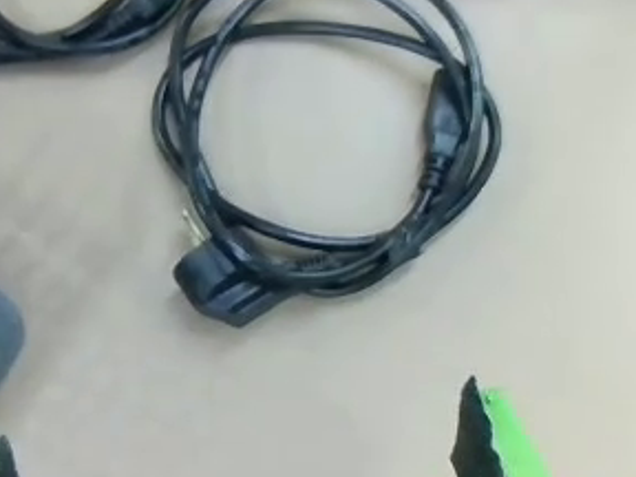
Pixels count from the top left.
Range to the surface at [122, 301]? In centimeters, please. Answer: 35.5 cm.
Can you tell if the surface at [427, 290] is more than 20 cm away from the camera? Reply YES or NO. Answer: YES.
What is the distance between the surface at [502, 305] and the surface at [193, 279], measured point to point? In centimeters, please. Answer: 14.4 cm.
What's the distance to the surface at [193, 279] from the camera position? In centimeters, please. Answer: 33.1 cm.
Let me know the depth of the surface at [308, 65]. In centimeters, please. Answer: 38.5 cm.
